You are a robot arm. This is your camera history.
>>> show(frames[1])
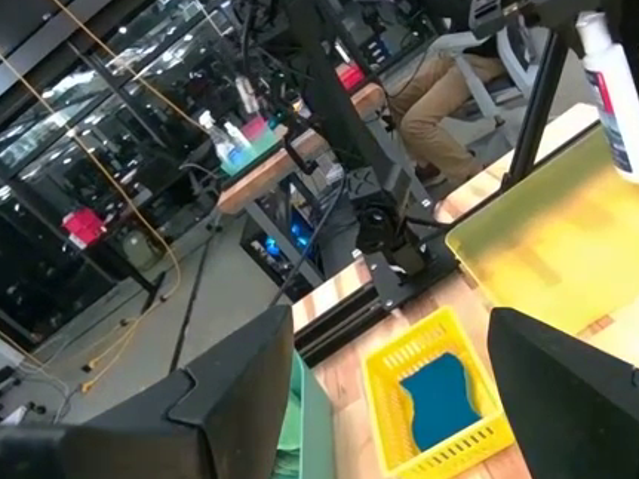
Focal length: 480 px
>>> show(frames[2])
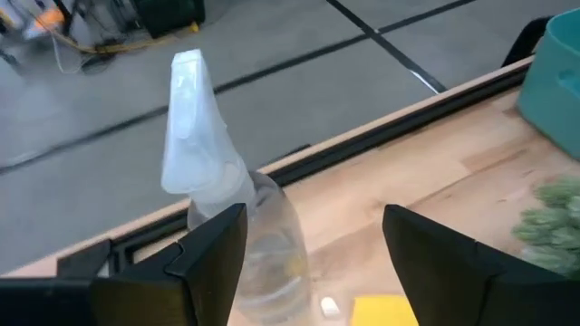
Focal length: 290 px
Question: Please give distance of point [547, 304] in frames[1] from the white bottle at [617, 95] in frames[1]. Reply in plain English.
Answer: Between point [547, 304] in frames[1] and the white bottle at [617, 95] in frames[1], the distance is 0.22 metres.

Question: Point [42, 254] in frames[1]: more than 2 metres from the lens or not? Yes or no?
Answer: Yes.

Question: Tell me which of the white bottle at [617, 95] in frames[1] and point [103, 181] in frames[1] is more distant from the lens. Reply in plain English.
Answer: Ranking the white bottle at [617, 95] in frames[1] and point [103, 181] in frames[1] by depth, the farther comes out as point [103, 181] in frames[1].

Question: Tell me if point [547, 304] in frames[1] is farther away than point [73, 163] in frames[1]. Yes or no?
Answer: No.

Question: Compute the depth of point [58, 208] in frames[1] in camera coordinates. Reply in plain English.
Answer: The z-distance from the camera to point [58, 208] in frames[1] is 4.72 metres.

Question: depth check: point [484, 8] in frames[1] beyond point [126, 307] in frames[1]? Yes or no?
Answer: No.

